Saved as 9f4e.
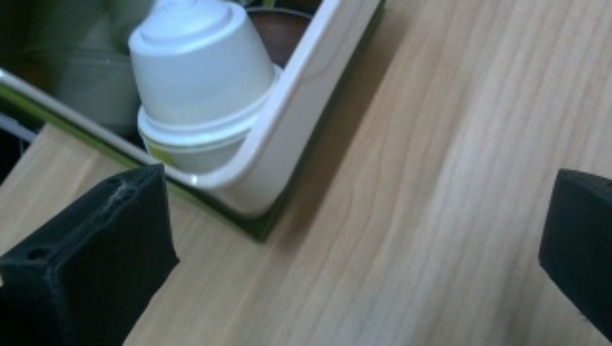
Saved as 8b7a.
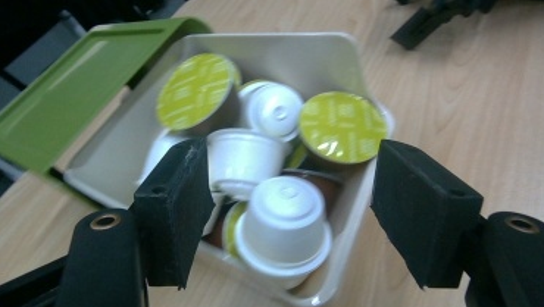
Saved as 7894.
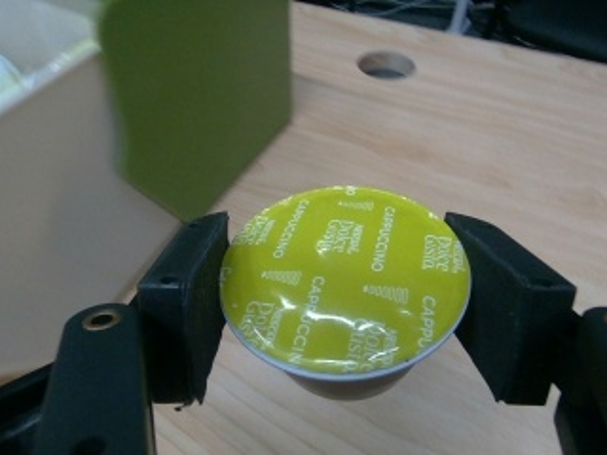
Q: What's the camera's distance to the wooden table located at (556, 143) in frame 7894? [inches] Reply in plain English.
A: The camera is separated from the wooden table located at (556, 143) in frame 7894 by 11.3 inches.
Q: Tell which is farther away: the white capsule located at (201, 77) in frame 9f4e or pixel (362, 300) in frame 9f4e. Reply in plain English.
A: Between the white capsule located at (201, 77) in frame 9f4e and pixel (362, 300) in frame 9f4e, the greater distance from the camera belongs to pixel (362, 300) in frame 9f4e.
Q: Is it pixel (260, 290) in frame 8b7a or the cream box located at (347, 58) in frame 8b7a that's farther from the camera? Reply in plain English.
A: Of pixel (260, 290) in frame 8b7a and the cream box located at (347, 58) in frame 8b7a, the more remote from the camera is pixel (260, 290) in frame 8b7a.
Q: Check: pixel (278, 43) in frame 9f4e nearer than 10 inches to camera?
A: Yes.
